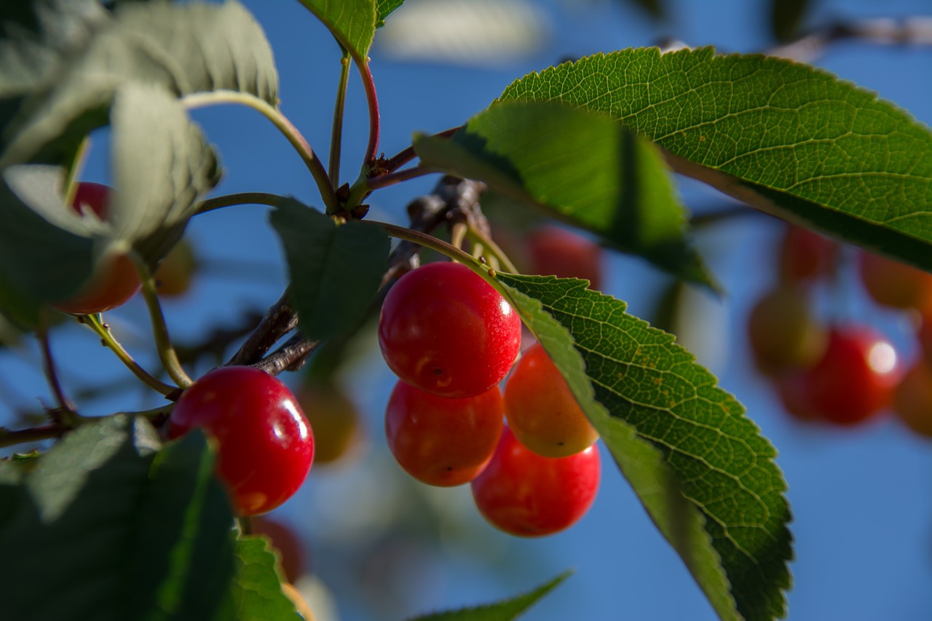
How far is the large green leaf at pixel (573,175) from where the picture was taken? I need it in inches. About 6.4 inches.
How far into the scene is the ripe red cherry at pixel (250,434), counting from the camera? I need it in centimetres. About 17.8 centimetres.
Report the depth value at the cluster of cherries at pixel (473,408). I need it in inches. About 8.4 inches.
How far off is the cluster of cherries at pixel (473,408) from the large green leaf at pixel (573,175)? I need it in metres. About 0.061 metres.
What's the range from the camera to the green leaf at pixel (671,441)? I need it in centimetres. About 19.0 centimetres.
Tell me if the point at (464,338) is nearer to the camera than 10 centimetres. No.
